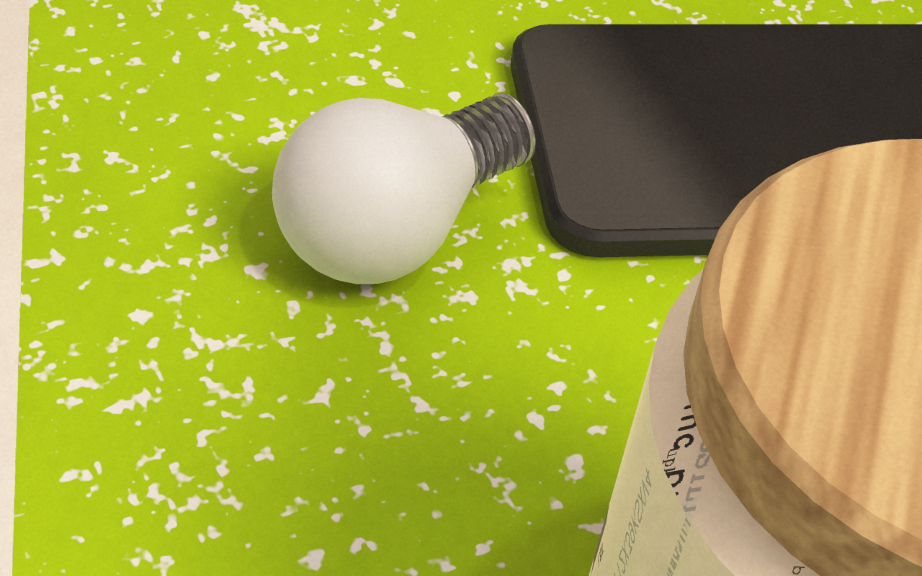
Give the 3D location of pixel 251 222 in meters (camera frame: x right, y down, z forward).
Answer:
(-0.046, -0.014, 0.372)

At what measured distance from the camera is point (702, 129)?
15.60 inches

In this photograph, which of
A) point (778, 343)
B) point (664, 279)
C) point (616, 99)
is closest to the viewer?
point (778, 343)

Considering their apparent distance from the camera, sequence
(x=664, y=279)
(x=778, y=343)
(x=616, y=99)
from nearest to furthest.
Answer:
(x=778, y=343) → (x=664, y=279) → (x=616, y=99)

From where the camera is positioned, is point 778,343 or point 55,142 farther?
point 55,142

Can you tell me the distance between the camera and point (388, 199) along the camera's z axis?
1.104ft

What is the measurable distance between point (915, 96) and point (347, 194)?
0.156 m

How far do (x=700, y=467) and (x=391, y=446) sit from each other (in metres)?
0.125

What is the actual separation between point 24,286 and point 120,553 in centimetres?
7.0

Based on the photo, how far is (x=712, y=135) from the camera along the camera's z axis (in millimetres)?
395

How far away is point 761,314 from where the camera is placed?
21.5 centimetres

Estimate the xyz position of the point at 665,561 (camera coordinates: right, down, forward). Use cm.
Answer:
(2.7, 3.7, 22.7)

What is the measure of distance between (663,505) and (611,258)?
6.16 inches

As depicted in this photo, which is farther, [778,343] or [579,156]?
[579,156]

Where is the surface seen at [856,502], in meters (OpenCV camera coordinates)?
(0.046, 0.025, 0.196)

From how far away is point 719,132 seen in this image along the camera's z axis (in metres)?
0.396

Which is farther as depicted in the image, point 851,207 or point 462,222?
point 462,222

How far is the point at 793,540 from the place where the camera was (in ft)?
0.672

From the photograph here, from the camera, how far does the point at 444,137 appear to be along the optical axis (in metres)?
0.351

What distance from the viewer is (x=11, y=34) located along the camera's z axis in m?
0.405

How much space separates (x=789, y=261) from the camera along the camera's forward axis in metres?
0.222

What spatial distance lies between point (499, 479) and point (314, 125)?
0.081 meters
